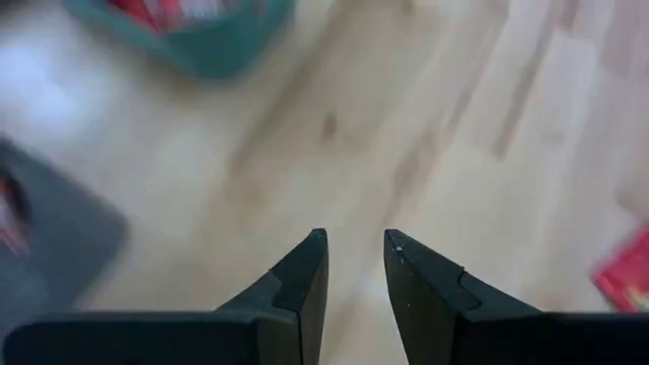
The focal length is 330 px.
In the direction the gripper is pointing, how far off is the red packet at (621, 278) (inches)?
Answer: 3.6 in.
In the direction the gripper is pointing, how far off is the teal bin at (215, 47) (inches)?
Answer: 4.8 in.
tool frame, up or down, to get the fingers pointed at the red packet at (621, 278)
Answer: Down.
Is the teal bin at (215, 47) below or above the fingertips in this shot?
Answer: Above.
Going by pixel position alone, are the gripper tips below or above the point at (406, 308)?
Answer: Above.
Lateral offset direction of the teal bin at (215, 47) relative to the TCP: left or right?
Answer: Left.
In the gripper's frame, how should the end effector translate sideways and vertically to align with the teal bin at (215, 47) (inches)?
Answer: 3.1 in to the left and 2.6 in up.
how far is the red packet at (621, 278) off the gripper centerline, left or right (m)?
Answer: 0.190 m to the right.
